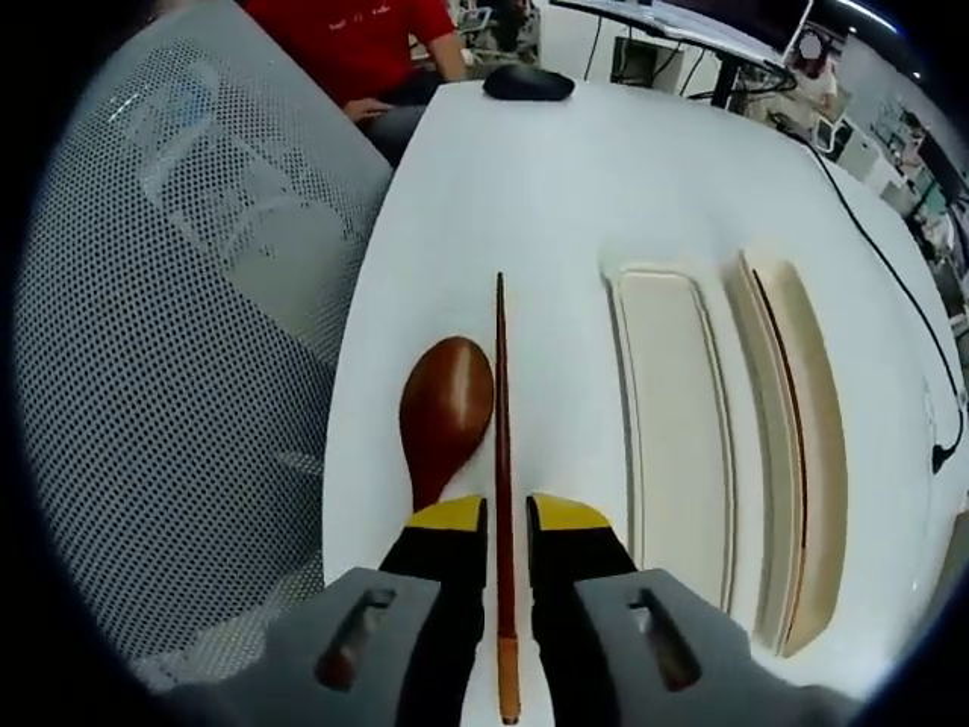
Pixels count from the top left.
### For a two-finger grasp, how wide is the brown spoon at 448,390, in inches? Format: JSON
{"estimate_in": 1.5}

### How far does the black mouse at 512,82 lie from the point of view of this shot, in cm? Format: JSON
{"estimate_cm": 25.2}

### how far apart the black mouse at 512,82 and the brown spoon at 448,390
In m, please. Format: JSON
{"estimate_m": 0.331}

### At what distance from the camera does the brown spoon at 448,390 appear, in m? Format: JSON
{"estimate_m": 0.133}

